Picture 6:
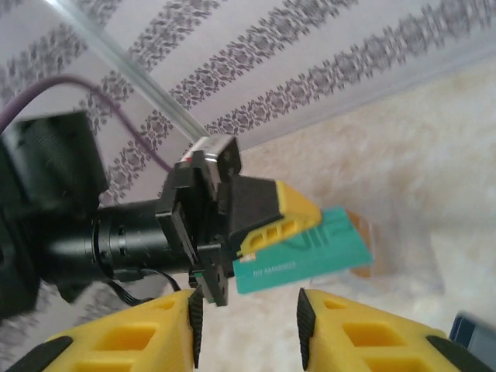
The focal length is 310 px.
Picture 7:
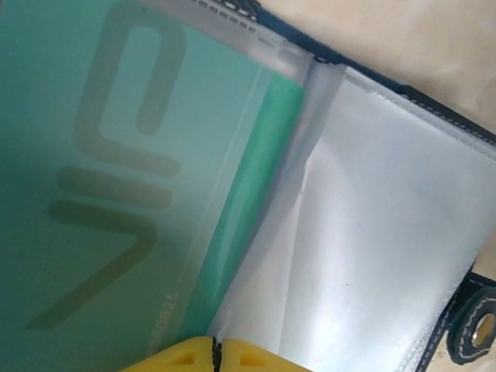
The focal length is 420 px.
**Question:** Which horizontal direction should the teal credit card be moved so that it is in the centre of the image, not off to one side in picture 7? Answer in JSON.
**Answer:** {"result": "right"}

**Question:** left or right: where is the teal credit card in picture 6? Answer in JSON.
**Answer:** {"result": "right"}

